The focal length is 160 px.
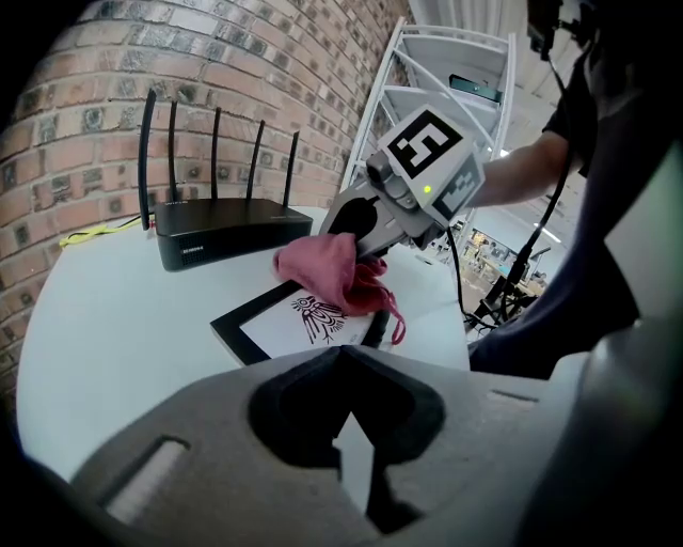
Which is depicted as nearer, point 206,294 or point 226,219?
point 206,294

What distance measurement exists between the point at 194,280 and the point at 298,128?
568 millimetres

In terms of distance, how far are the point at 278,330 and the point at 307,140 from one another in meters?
0.641

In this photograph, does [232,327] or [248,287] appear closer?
[232,327]

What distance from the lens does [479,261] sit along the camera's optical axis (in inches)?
135.97

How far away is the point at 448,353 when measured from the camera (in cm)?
15.2

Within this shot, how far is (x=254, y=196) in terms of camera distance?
17.56 inches

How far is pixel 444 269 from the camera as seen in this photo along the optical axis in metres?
0.452

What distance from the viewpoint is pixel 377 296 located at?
16.3 centimetres

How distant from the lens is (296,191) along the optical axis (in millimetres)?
580

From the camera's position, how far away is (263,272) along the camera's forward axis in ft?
0.612

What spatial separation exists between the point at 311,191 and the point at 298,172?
114 mm

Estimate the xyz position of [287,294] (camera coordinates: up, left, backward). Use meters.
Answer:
(-0.025, 0.054, -0.155)

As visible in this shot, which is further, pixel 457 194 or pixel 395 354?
pixel 395 354

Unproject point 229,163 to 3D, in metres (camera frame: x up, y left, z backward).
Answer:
(0.279, 0.297, -0.332)

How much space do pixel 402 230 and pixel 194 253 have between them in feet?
0.735

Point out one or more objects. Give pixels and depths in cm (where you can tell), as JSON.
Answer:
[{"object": "cloth", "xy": [327, 271], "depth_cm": 15.0}, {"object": "brick wall", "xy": [96, 86]}]

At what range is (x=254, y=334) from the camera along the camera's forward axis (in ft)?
0.346
